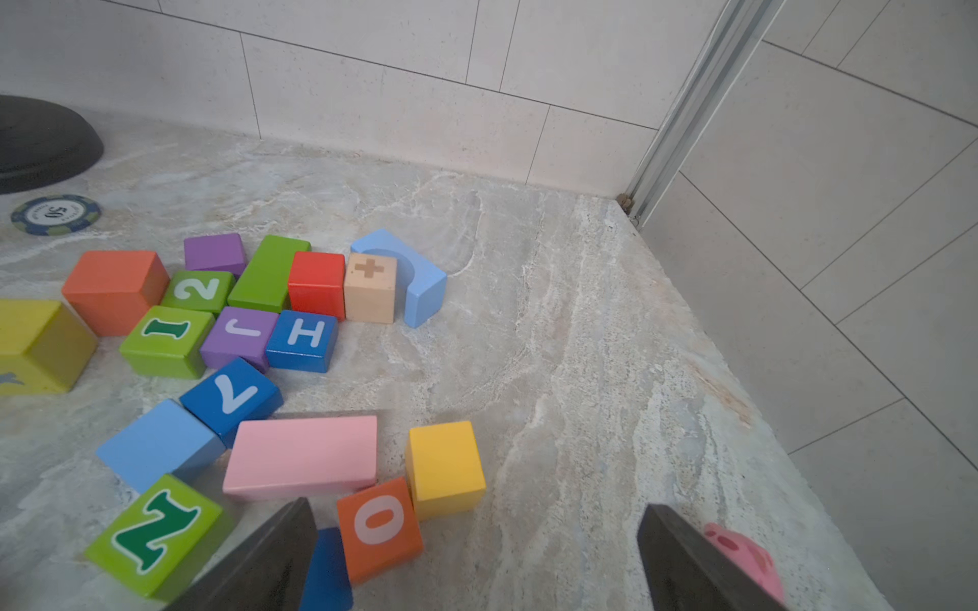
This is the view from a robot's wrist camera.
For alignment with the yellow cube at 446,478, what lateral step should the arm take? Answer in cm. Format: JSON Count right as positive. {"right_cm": -1.2}
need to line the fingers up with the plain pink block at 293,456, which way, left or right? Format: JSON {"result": "left"}
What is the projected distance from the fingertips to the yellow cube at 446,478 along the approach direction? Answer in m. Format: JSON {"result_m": 0.041}
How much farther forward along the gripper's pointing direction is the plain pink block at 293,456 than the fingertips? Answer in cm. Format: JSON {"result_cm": 4.9}
